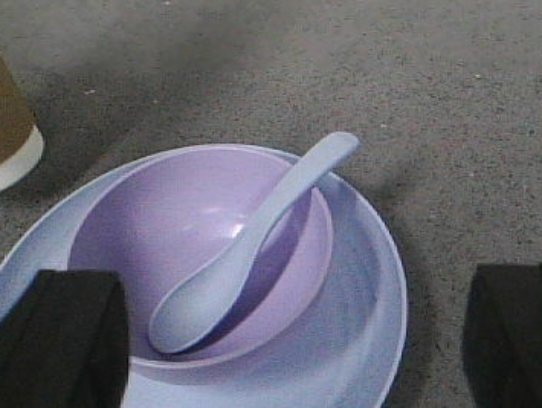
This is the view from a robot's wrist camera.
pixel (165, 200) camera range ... 0.443 m
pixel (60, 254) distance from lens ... 0.449 m
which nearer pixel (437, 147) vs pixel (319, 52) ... pixel (437, 147)
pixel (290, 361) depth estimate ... 0.394 m
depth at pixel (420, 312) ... 0.413 m
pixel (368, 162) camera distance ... 0.490 m
